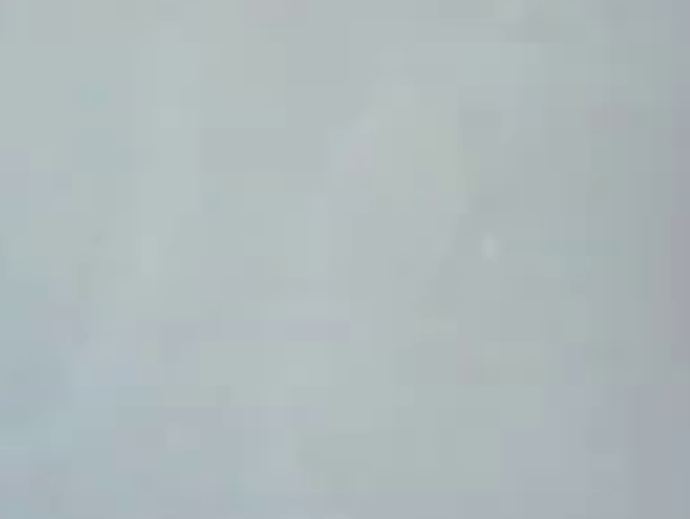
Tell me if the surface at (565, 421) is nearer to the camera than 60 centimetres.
Yes

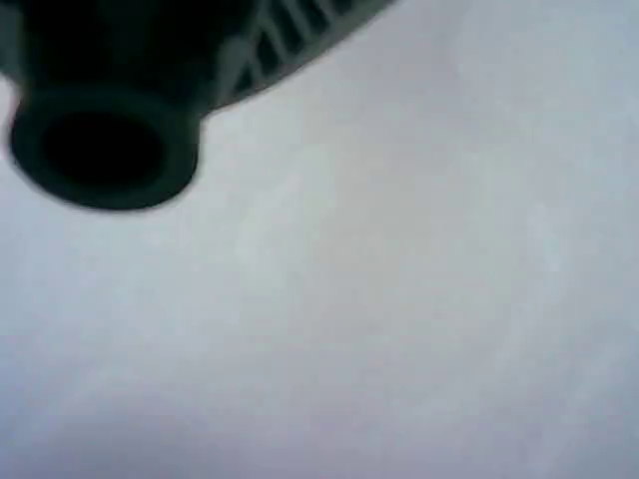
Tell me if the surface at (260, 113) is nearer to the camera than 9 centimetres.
No

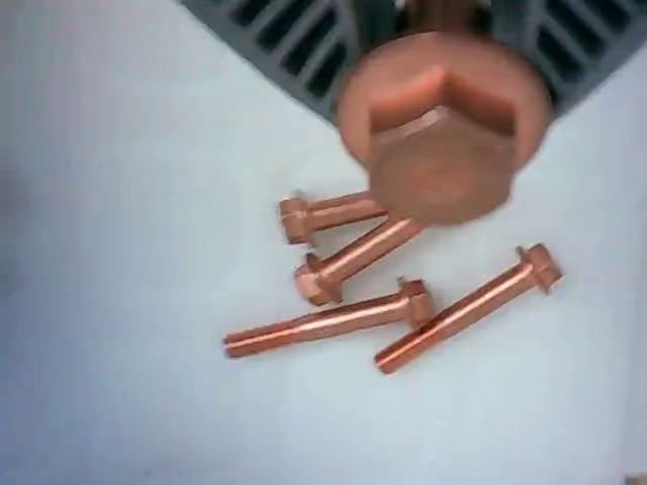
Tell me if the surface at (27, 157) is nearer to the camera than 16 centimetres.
No

